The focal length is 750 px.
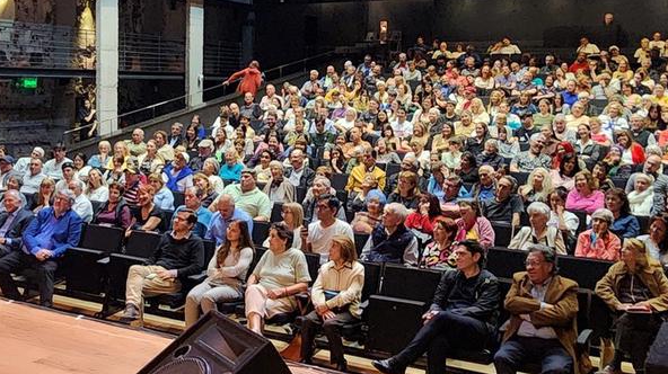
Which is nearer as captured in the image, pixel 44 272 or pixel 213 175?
pixel 44 272

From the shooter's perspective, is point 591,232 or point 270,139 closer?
point 591,232

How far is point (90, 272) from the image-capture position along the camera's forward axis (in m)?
5.03

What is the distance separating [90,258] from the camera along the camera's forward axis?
5.04 meters

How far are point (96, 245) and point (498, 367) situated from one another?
2.95 metres

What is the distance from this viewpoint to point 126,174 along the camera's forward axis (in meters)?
6.88

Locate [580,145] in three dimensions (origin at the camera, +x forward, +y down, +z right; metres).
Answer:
(7.90, -0.43, 2.46)

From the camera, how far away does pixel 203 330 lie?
2312 millimetres

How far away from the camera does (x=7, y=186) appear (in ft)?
22.5

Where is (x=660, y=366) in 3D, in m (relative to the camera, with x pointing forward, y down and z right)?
(1.86, 0.41, 0.74)

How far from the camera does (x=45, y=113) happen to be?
1369cm

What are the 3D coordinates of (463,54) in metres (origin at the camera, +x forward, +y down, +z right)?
(14.23, -2.50, 2.37)

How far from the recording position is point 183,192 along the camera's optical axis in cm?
676

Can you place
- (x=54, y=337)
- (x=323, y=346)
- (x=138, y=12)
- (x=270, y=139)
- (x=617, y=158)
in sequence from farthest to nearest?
(x=138, y=12) > (x=270, y=139) > (x=617, y=158) > (x=323, y=346) > (x=54, y=337)

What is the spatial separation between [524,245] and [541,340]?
57.0 inches

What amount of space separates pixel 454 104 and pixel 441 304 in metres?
6.47

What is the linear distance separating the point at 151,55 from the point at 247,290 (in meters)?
11.7

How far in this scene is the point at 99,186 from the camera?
7.24 m

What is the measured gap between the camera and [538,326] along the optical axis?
3.77 metres

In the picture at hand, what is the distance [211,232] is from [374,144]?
3.33 meters

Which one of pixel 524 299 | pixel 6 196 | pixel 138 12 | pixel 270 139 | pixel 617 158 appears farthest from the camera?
pixel 138 12

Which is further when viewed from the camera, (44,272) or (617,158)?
(617,158)

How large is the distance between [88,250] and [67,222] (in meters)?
0.34
